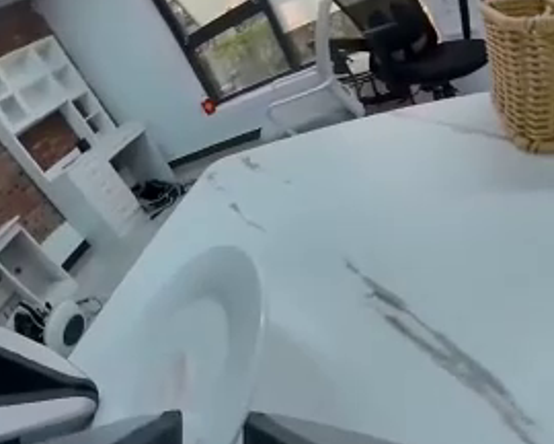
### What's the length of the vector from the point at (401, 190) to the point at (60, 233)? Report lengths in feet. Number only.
10.3

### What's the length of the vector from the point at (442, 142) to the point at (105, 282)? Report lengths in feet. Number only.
7.6

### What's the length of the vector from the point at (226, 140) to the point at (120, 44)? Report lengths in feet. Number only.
4.9

